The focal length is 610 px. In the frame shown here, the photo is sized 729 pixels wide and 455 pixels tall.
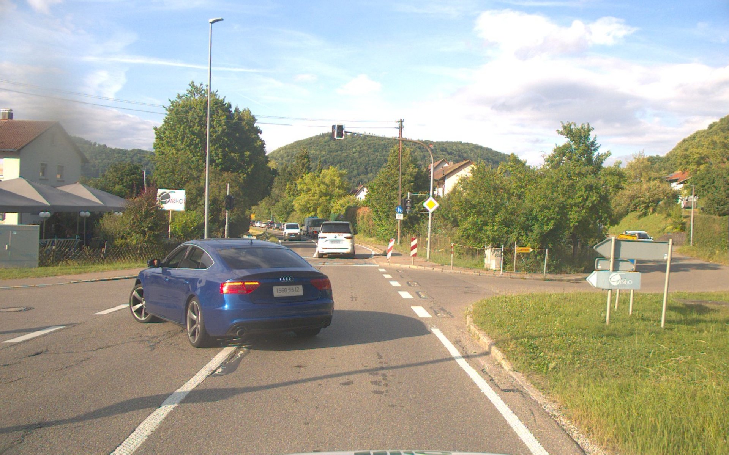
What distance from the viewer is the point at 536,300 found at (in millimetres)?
12735

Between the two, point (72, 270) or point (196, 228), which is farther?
point (196, 228)

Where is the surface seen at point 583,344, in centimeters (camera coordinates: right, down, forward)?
(278, 151, 801)

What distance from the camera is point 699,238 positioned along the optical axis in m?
43.3

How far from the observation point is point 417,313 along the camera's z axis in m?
11.6

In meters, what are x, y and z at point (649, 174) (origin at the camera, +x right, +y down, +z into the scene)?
(35.63, -6.02, 78.31)

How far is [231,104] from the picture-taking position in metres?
72.7

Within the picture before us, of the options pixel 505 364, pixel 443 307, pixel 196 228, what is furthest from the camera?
pixel 196 228

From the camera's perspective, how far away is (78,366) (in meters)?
7.01

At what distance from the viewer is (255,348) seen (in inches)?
311

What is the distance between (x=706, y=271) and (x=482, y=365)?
2703 centimetres

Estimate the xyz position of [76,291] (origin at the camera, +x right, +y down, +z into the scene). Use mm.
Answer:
(-8001, 1740, 16678)

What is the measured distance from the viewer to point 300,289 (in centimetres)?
782

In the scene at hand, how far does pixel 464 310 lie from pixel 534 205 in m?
15.4

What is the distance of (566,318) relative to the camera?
10.7 m

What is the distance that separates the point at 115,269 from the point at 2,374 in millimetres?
15929

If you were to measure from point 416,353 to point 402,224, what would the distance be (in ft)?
150

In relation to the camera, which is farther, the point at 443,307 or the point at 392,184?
the point at 392,184

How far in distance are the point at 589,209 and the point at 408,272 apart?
9379mm

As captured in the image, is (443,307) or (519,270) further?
(519,270)

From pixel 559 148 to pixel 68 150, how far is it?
4270 cm

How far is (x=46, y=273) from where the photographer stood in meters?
20.0

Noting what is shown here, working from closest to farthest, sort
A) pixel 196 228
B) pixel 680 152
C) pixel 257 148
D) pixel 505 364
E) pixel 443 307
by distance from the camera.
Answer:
pixel 505 364
pixel 443 307
pixel 196 228
pixel 680 152
pixel 257 148
